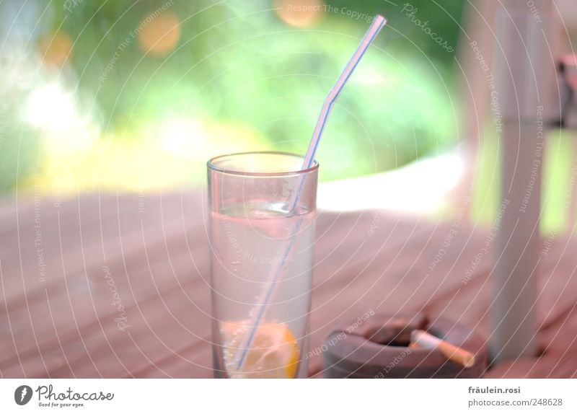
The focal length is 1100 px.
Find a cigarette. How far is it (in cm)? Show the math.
Pixel: (443, 348)
Edges: (410, 333), (474, 362)
Span in pixels = √((474 − 410)² + (362 − 333)²) = 70 px
True span ≈ 4.2 cm
Distance = focal length × true span ÷ span in pixels = 1100 × 4.2 ÷ 70 = 66.0 cm
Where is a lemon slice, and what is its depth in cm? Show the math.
Pixel: (261, 350)
Edges: (223, 343), (298, 358)
Span in pixels = √((298 − 223)² + (358 − 343)²) = 76 px
True span ≈ 4.7 cm
Distance = focal length × true span ÷ span in pixels = 1100 × 4.7 ÷ 76 = 68.0 cm
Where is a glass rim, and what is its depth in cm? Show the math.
Pixel: (257, 174)
Edges: (206, 164), (317, 165)
Span in pixels = √((317 − 206)² + (165 − 164)²) = 111 px
True span ≈ 6.5 cm
Distance = focal length × true span ÷ span in pixels = 1100 × 6.5 ÷ 111 = 64.4 cm
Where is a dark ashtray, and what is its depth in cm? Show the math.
Pixel: (395, 350)
Edges: (323, 350), (486, 350)
Span in pixels = 486 − 323 = 163 px
True span ≈ 9.9 cm
Distance = focal length × true span ÷ span in pixels = 1100 × 9.9 ÷ 163 = 66.8 cm
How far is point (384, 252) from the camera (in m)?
0.83
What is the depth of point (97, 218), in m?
0.89
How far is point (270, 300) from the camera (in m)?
0.66
